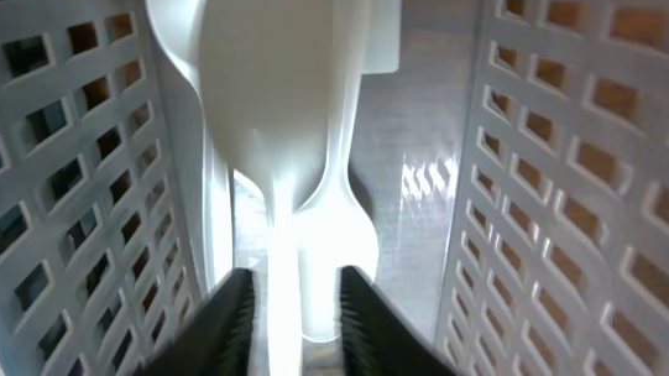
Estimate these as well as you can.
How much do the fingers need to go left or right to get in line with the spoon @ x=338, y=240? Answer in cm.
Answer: Right by 1.8 centimetres.
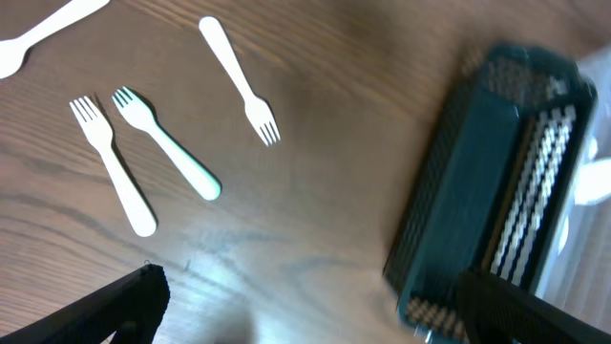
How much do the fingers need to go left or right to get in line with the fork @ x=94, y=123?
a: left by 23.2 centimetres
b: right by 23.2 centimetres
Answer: a: left by 23.2 centimetres
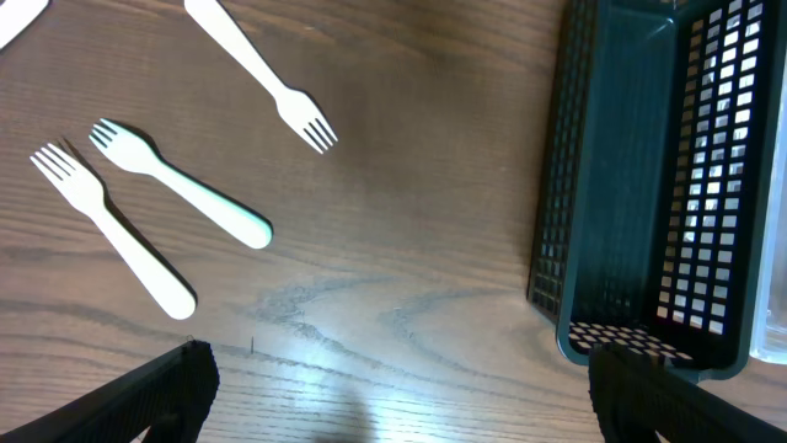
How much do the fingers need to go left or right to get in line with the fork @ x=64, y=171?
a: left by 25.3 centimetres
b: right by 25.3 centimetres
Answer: a: left by 25.3 centimetres
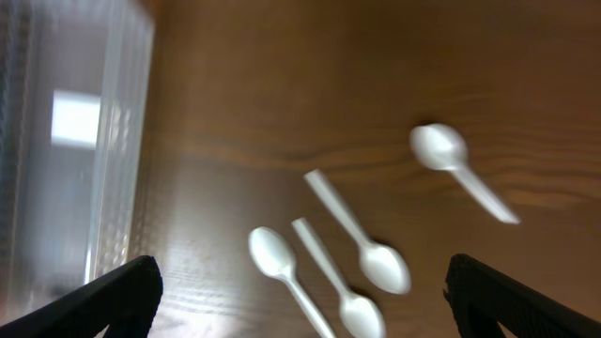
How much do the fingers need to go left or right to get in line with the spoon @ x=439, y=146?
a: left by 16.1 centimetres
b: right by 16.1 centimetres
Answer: b: right by 16.1 centimetres
